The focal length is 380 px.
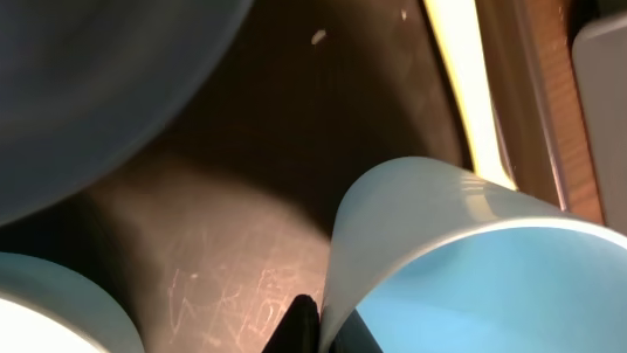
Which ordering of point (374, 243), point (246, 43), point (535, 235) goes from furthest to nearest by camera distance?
1. point (246, 43)
2. point (535, 235)
3. point (374, 243)

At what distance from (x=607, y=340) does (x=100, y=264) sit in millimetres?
158

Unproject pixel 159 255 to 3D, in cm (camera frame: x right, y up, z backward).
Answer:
(-5.8, -3.0, -14.3)

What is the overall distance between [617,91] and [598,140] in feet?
0.09

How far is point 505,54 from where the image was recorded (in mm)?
158

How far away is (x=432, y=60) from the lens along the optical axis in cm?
15.4

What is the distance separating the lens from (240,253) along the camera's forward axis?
0.15 m

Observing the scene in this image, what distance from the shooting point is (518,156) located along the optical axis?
0.17 m

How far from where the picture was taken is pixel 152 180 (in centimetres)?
13.8

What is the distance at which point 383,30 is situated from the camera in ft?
0.48

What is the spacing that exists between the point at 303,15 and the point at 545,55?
0.366 feet

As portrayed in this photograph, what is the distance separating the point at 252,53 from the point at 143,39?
0.119ft

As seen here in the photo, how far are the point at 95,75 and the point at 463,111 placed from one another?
137 mm

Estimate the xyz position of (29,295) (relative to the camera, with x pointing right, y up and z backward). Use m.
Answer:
(-0.076, -0.032, -0.101)

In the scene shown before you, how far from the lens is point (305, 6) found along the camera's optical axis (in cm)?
14.0

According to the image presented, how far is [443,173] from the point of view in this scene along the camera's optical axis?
124mm

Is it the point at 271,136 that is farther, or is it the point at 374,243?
the point at 271,136

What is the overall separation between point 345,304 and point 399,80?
10.5cm

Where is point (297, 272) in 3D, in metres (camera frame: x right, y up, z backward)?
(-0.006, -0.040, -0.157)

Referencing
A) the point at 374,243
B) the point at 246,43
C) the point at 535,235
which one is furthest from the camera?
the point at 246,43

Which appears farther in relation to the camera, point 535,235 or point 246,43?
point 246,43

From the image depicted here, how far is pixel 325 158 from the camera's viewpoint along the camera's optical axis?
0.15m
